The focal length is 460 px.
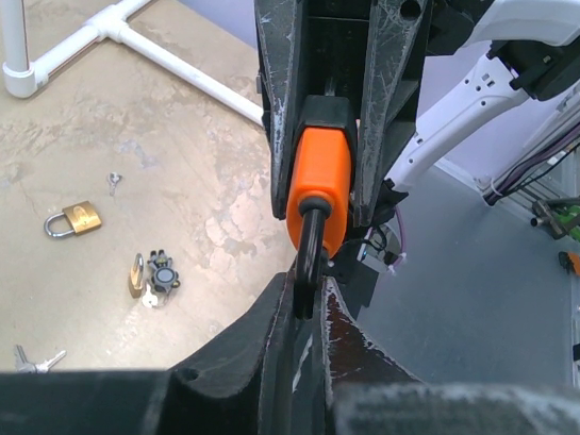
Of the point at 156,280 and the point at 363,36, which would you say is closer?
the point at 363,36

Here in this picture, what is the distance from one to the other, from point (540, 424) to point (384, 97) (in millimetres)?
146

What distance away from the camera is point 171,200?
0.64m

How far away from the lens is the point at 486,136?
0.84 meters

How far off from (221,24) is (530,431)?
0.96 meters

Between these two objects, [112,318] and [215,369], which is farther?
[112,318]

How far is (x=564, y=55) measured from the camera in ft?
1.43

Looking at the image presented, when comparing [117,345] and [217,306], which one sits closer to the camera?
[117,345]

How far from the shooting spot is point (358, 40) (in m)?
0.20

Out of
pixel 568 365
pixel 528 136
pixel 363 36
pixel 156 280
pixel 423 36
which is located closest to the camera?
pixel 423 36

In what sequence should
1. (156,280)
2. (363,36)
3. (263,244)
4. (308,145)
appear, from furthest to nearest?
(263,244) → (156,280) → (363,36) → (308,145)

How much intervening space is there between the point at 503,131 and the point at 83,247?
0.72 m

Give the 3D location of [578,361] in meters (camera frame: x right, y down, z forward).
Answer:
(0.496, 0.248, 0.745)

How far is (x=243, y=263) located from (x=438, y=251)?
34.6 centimetres

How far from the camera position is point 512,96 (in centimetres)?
48.6

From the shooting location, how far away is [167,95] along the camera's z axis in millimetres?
735

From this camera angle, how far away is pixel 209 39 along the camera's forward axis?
84.3cm

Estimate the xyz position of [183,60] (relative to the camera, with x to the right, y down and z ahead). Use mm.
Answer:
(-171, -255, 751)

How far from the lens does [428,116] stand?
551 mm

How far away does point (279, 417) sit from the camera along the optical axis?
0.276 feet

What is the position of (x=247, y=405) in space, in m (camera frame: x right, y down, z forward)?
(-0.005, 0.025, 0.061)

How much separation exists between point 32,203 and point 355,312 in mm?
434

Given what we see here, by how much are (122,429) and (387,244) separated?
691 mm
